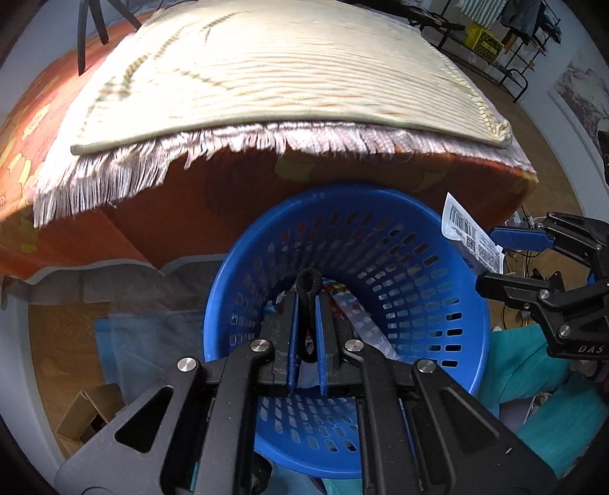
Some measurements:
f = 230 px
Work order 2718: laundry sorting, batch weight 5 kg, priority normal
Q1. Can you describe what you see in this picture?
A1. Black gripper jaws reach over a round blue basket with holes in its sides, next to a surface covered with an orange cloth and a pale fringed one, while another gripper on the right holds a white label with a barcode.

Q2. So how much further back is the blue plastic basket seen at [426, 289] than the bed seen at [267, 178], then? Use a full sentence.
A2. Along the depth axis, the blue plastic basket seen at [426, 289] lies beyond the bed seen at [267, 178] by 0.10 m.

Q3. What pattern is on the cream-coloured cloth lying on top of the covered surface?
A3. Stripes

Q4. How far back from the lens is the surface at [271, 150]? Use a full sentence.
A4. The image puts the surface at [271, 150] at a depth of 0.13 m.

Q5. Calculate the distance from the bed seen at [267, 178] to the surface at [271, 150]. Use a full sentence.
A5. distance from the bed seen at [267, 178] to the surface at [271, 150] is roughly 0.03 m

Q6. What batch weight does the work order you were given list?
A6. 5 kg

